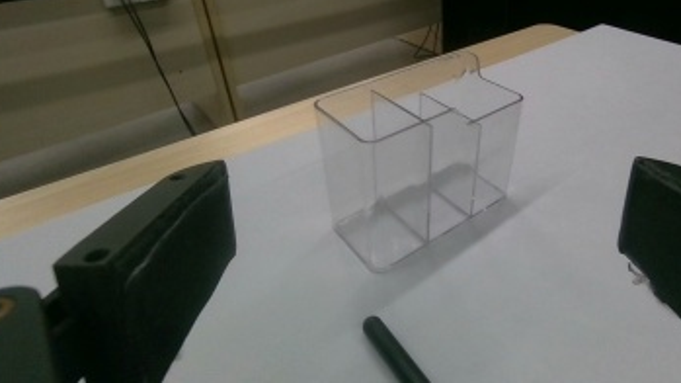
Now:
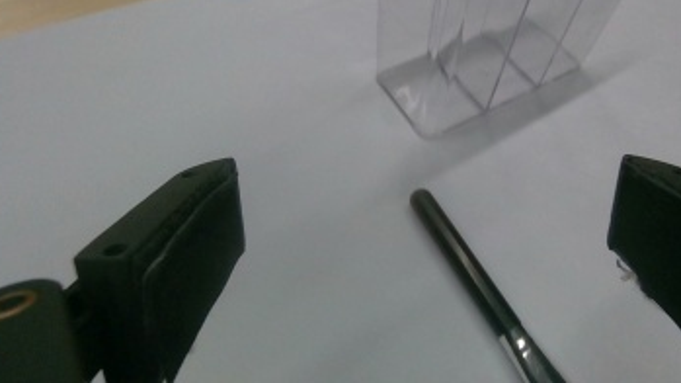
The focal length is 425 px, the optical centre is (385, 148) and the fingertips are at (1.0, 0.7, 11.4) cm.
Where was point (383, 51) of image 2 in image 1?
[336, 205]
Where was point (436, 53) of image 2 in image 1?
[375, 201]
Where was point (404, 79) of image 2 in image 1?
[355, 225]
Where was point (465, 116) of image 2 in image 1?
[410, 249]
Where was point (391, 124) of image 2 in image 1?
[347, 264]
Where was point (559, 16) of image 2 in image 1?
[465, 159]
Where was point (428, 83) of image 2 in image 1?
[374, 226]
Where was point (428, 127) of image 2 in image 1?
[378, 263]
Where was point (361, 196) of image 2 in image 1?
[320, 330]
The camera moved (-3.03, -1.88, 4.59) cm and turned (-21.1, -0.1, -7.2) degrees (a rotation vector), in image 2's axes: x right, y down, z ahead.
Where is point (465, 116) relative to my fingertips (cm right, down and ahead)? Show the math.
In image 1: (410, 249)
Lens distortion: small
Without the rotation = (410, 249) rotated by (21.1, 0.1, 7.2) degrees = (407, 93)
Disparity in x = 407 - 465 = -58 px
Pixels from centre = 407 - 385 = 22 px
Depth = (focal length * move right - pixels from centre * move ahead) / disparity = (425 * (-3.03) - 22 * 4.59) / (-58) = (-1287.75 - 100.98) / (-58) = -1388.73 / (-58) = 23.9 cm
Right of the camera = (x - centre x) * depth / focal length = (465 - 385) * 23.9 / 425 = 4.5 cm
Down from the camera = (y - centre y) * depth / focal length = (116 - 148) * 23.9 / 425 = -1.8 cm
From the fingertips = (right, down, depth) - fingertips = (4.5, -1.8, 23.9) - (1.0, 0.7, 11.4) = (3.5, -2.5, 12.5) cm
Between the fingers? no
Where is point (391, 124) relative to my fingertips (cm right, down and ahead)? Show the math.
In image 1: (347, 264)
Lens distortion: small
Without the rotation = (347, 264) rotated by (21.1, 0.1, 7.2) degrees = (345, 100)
Disparity in x = 345 - 391 = -46 px
Pixels from centre = 345 - 385 = -40 px
Depth = (focal length * move right - pixels from centre * move ahead) / disparity = (425 * (-3.03) - (-40) * 4.59) / (-46) = (-1287.75 - (-183.6)) / (-46) = -1104.15 / (-46) = 24.0 cm
Right of the camera = (x - centre x) * depth / focal length = (391 - 385) * 24.0 / 425 = 0.3 cm
Down from the camera = (y - centre y) * depth / focal length = (124 - 148) * 24.0 / 425 = -1.4 cm
From the fingertips = (right, down, depth) - fingertips = (0.3, -1.4, 24.0) - (1.0, 0.7, 11.4) = (-0.7, -2.1, 12.6) cm
Between the fingers? no
